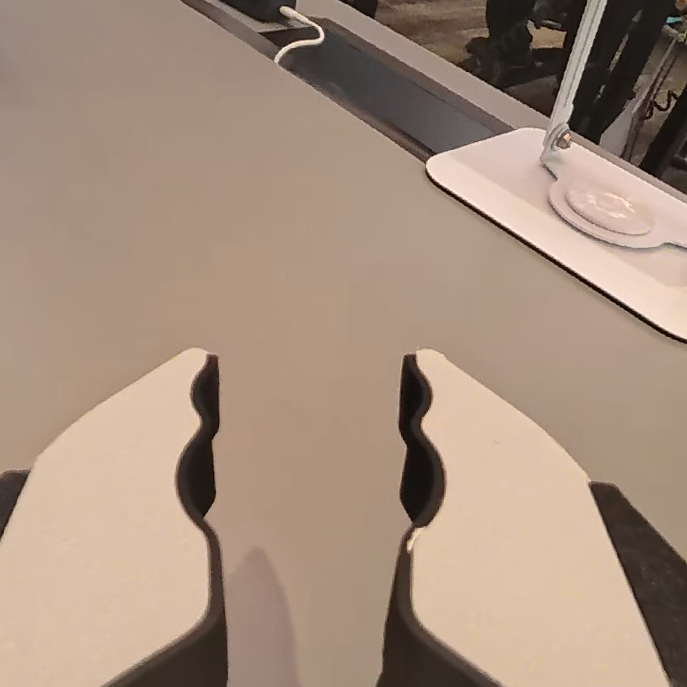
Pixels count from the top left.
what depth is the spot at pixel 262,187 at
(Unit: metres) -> 0.417 m
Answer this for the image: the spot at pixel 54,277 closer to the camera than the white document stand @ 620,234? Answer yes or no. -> Yes
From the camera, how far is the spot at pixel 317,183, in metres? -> 0.436 m
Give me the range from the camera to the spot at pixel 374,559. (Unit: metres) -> 0.237 m
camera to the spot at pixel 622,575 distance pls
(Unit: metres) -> 0.078 m
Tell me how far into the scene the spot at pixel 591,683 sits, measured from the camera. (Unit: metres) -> 0.064 m
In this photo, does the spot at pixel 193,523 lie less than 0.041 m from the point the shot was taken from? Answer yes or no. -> No
